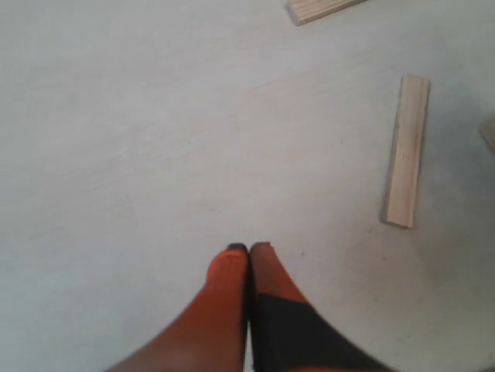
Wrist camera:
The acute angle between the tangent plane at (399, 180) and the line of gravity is 88 degrees.
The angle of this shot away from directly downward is 17 degrees.
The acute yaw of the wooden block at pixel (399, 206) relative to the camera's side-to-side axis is 75 degrees.
